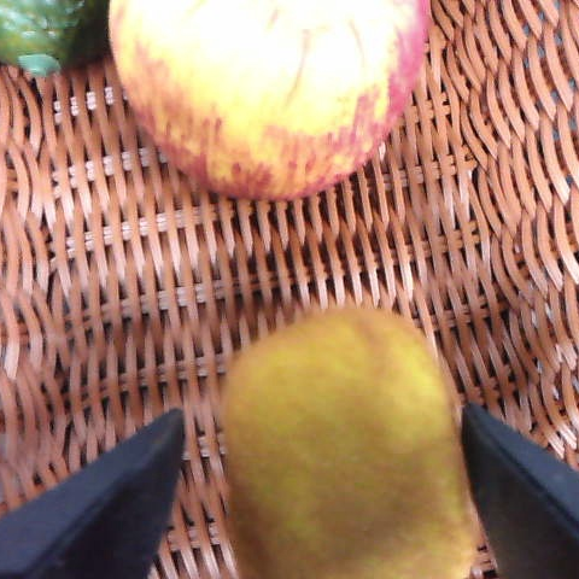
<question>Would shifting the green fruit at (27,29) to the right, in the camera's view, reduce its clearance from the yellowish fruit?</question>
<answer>yes</answer>
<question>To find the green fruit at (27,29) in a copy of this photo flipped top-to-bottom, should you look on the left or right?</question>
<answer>left</answer>
